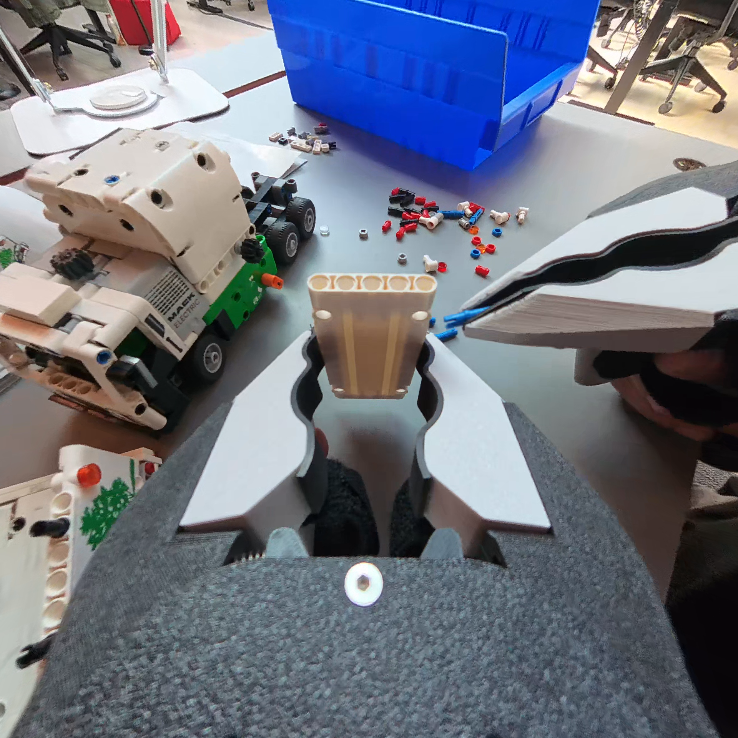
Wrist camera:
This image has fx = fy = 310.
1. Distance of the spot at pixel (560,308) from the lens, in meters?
about 0.097 meters
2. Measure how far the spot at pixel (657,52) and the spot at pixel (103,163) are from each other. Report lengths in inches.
about 151.6 inches
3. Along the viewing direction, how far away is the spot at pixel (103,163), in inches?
about 5.4 inches
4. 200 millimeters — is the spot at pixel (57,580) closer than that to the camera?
yes
